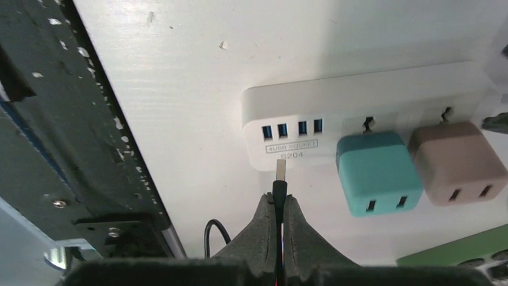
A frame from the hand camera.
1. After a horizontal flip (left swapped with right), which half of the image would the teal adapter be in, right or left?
left
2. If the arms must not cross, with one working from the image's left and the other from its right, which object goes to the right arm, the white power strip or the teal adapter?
the teal adapter
